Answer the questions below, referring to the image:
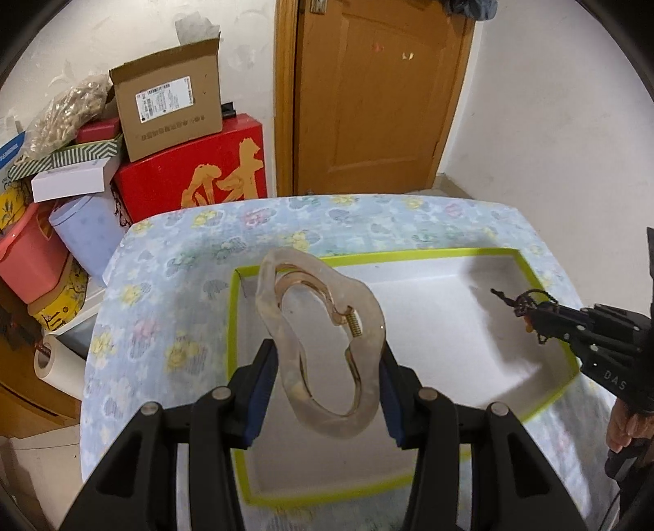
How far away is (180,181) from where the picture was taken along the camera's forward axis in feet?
1.704

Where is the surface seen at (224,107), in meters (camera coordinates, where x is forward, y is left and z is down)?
(0.562, 0.288, -0.504)

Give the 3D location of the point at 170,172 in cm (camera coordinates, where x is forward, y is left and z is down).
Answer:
(48.6, 37.2, -26.0)

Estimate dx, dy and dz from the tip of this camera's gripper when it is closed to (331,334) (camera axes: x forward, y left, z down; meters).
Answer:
(0.049, -0.006, 0.004)

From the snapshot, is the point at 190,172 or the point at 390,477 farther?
the point at 190,172

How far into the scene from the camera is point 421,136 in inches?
38.70

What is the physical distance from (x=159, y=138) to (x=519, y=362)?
0.728m

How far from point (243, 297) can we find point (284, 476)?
0.125m

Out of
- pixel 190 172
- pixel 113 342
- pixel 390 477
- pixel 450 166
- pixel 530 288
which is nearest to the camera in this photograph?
pixel 390 477

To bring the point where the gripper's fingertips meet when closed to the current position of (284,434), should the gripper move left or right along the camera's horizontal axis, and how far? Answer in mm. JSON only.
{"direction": "left", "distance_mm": 24}

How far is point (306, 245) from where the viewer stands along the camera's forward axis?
0.764 ft

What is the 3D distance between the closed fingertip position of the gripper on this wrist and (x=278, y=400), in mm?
54

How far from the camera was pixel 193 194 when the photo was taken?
57.2 centimetres

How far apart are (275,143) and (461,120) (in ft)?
3.316

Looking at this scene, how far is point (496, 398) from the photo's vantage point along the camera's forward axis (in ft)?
0.482

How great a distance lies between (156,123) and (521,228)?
74.2 cm

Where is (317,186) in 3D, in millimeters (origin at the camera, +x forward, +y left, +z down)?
(936, 24, -369)

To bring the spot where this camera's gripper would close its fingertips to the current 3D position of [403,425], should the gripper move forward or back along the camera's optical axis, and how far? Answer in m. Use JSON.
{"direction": "back", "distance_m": 0.067}

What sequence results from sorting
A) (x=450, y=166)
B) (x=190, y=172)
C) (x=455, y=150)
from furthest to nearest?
(x=450, y=166) → (x=455, y=150) → (x=190, y=172)

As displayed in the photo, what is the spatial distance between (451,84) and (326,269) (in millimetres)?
1275

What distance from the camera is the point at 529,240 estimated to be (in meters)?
0.282

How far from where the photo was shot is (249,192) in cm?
67.4

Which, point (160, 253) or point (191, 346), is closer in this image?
point (191, 346)

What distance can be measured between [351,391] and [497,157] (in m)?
1.306

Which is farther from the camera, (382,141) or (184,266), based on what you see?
(382,141)

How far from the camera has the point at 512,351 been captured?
0.564ft

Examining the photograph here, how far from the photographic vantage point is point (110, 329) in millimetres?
161
